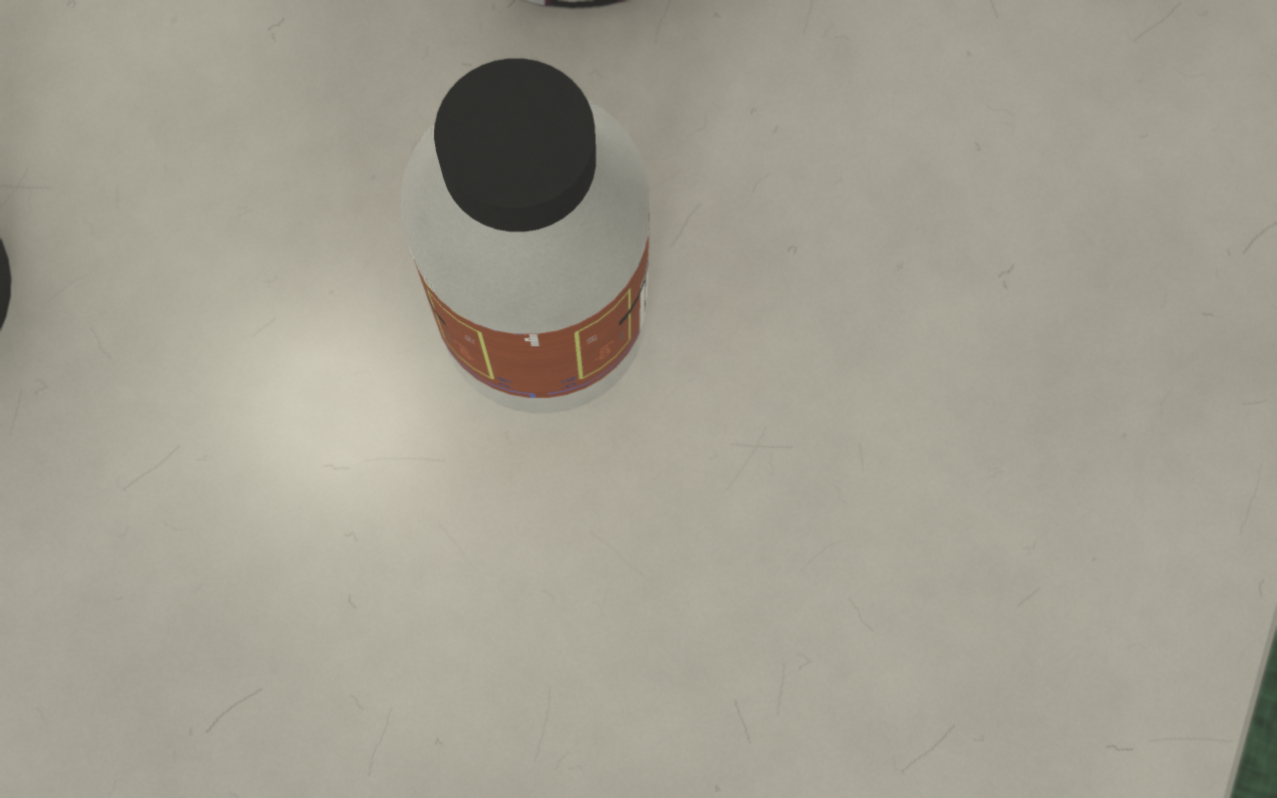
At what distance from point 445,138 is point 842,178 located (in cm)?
14.8

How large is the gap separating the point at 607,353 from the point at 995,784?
0.134 metres

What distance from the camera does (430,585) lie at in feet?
1.407

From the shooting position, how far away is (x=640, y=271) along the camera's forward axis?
1.267 feet

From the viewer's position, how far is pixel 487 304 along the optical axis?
14.25 inches

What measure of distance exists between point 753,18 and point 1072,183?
92 mm

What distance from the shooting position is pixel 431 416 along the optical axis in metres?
0.439

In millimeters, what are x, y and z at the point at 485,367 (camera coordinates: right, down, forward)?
(-35, -7, 409)

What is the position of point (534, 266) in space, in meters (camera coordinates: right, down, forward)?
(-0.020, -0.026, 0.354)

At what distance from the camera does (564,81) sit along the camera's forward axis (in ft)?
1.112

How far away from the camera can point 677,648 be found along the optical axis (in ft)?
1.395

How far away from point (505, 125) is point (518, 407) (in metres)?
0.113

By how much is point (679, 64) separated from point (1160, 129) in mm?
123

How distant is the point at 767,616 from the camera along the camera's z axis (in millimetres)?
427

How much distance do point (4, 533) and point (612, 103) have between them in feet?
0.598

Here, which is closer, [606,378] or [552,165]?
[552,165]

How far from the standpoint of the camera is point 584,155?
0.335 meters

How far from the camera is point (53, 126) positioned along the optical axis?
45.8 cm

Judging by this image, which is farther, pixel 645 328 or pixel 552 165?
pixel 645 328

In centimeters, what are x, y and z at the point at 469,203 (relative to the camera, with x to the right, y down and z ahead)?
(-3.2, -3.6, 33.8)
